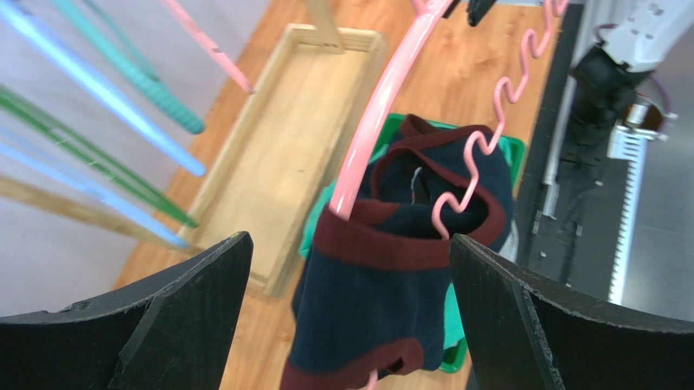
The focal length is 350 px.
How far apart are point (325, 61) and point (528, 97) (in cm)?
43.6

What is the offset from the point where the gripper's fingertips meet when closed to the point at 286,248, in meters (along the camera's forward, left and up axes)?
(0.463, 0.114, -0.068)

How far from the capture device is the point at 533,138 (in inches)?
24.74

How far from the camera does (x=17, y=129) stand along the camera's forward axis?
0.53m

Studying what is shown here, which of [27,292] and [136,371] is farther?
[27,292]

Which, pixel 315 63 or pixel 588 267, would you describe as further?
pixel 315 63

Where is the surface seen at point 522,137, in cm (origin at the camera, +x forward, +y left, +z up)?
(62.9, -30.6, 11.0)

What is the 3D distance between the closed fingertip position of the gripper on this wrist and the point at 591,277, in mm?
523

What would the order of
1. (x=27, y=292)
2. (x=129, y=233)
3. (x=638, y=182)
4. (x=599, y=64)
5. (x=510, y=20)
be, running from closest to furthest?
(x=129, y=233)
(x=599, y=64)
(x=638, y=182)
(x=27, y=292)
(x=510, y=20)

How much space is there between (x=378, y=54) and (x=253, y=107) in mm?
290

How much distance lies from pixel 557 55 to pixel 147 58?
0.80m

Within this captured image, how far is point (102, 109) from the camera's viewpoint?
625mm

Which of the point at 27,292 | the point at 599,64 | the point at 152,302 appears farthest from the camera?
the point at 27,292

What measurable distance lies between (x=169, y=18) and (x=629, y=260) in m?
0.91

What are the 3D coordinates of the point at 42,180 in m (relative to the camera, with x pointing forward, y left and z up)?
(0.571, 0.508, 0.030)

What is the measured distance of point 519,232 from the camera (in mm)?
579

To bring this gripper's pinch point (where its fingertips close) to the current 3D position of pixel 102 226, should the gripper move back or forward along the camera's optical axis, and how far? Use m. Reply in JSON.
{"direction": "forward", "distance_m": 0.244}

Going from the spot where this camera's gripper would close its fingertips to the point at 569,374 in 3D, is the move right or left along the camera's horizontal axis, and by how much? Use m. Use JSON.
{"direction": "right", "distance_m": 0.043}

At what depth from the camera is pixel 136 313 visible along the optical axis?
71mm

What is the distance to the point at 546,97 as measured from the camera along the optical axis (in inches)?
25.57

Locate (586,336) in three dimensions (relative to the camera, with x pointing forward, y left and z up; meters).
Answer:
(0.063, -0.042, -0.025)

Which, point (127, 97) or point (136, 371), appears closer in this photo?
point (136, 371)

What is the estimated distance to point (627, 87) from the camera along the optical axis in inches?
19.02

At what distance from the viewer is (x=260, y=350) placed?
608mm

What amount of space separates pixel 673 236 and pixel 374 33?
0.63 meters

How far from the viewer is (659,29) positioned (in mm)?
420

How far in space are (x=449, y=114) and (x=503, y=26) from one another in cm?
23.5
